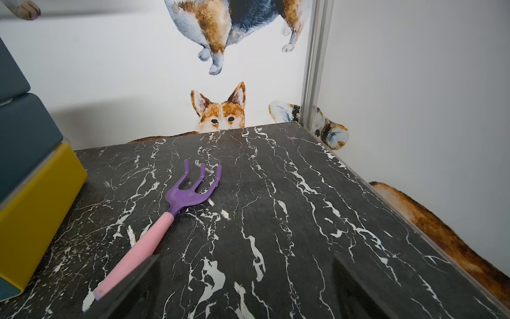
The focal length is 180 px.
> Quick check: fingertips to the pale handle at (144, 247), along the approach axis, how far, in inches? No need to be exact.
3 in
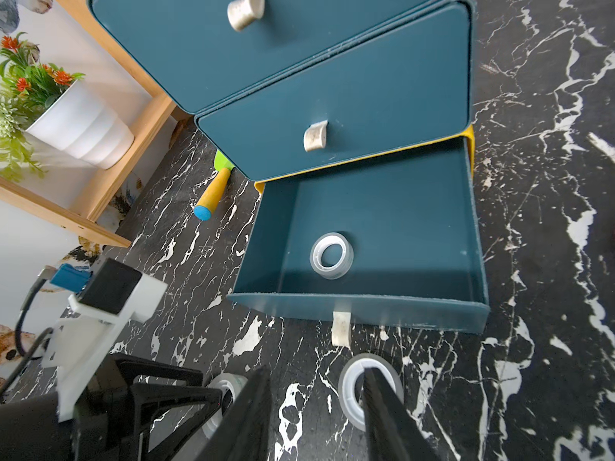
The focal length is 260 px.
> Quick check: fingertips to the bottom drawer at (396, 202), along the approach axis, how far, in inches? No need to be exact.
7 in
